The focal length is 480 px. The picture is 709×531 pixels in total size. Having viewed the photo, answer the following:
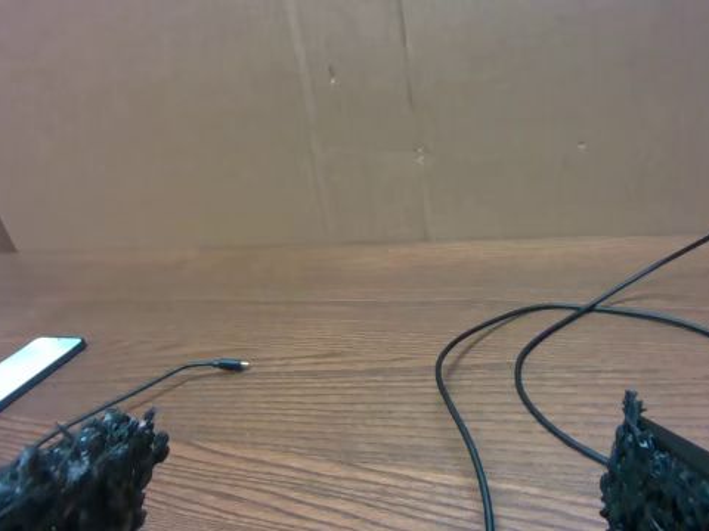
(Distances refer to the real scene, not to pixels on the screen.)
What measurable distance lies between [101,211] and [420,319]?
635 millimetres

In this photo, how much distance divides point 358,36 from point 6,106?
623 millimetres

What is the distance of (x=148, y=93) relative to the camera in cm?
71.0

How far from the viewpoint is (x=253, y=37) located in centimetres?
61.8

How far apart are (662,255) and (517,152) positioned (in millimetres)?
198

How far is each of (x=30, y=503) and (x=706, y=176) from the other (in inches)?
24.67

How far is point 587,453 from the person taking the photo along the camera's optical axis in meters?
0.296

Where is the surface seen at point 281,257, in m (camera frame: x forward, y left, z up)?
(0.694, 0.103, 0.012)

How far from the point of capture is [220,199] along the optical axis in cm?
74.4

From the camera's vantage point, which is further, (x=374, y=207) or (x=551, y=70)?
(x=374, y=207)

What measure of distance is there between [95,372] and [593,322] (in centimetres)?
48.8

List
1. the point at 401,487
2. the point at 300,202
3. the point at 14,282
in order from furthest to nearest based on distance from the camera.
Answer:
the point at 14,282 → the point at 300,202 → the point at 401,487

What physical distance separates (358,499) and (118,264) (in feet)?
2.101

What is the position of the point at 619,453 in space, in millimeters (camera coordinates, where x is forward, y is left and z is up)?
(89, -51, -37)

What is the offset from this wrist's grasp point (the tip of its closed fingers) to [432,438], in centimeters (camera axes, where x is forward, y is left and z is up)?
(24.0, -4.9, -8.8)

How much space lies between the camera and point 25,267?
0.870 meters

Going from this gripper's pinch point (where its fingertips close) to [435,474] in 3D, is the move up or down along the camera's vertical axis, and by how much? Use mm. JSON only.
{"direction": "down", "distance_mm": 101}

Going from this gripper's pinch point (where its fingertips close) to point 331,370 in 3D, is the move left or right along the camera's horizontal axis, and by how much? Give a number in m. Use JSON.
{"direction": "left", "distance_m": 0.025}

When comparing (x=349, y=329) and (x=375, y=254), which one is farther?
(x=375, y=254)

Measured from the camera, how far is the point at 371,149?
62.6 cm

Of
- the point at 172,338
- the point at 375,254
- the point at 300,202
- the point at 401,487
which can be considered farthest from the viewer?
the point at 300,202

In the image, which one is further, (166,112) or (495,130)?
(166,112)

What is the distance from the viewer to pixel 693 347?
1.189 ft

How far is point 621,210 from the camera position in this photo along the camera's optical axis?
548mm

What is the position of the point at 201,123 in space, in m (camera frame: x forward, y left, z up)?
(0.698, 0.218, 0.204)

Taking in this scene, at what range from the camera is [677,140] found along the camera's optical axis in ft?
1.630

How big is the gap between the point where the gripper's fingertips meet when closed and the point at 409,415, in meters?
0.279
